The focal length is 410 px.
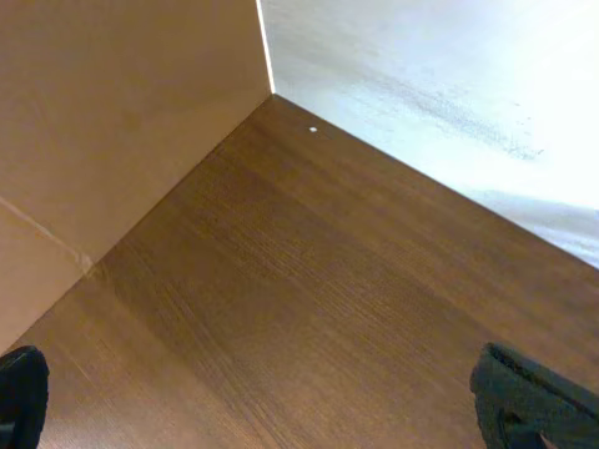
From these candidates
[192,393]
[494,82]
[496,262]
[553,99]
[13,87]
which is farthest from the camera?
[496,262]

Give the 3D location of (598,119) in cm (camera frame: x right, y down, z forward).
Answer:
(27.9, -9.9, 39.3)

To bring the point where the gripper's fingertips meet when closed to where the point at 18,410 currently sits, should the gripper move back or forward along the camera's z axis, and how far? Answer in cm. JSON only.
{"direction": "back", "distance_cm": 2.1}

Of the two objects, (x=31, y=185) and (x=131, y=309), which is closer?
(x=31, y=185)

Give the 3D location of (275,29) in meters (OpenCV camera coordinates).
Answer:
(-0.037, -0.290, 0.601)

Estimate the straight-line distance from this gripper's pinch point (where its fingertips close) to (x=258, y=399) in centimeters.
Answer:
43.5

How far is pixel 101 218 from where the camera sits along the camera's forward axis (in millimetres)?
556

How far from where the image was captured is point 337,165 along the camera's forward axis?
2.112ft

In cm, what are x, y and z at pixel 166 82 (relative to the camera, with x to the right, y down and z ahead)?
(-17.6, -18.7, 52.5)

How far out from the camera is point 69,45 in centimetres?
39.6

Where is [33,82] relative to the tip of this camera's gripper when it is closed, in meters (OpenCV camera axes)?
(-0.258, -0.175, 0.291)

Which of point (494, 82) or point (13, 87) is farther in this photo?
point (494, 82)

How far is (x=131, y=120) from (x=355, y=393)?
43.9cm

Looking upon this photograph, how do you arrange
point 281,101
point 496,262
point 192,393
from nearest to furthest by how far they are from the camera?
point 192,393, point 496,262, point 281,101

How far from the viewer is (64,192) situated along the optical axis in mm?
483

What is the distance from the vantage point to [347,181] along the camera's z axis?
62.8 centimetres

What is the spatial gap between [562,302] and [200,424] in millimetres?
470

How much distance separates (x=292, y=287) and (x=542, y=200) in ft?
1.085

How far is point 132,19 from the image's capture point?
1.442 ft

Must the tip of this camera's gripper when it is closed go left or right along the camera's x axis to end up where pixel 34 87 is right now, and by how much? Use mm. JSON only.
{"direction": "left", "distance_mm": 260}

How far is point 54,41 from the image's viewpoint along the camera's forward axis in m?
0.382

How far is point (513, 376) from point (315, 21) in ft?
1.782

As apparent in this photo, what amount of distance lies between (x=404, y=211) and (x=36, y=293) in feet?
1.725

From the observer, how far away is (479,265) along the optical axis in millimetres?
549

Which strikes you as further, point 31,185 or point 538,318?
point 538,318

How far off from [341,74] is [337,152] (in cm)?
12.4

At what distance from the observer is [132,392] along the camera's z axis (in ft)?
1.650
